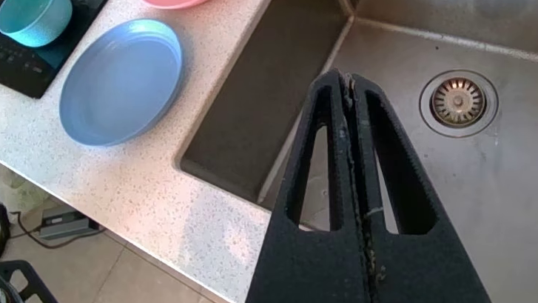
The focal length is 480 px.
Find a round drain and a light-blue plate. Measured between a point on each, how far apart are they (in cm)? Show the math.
Round drain: pixel (458, 98), depth ≈ 71.7 cm
Light-blue plate: pixel (119, 90), depth ≈ 67.6 cm
Offset in the image plane ≈ 49.3 cm
Depth offset = 71.7 − 67.6 = 4.1 cm
Total distance = √(offset in the image plane² + depth offset²) = √(49.3² + 4.1²) = 49.5 cm
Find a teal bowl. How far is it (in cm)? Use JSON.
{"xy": [34, 15], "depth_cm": 77.3}
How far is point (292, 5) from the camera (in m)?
0.711
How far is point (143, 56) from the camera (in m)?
0.689
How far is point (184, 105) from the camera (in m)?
0.628
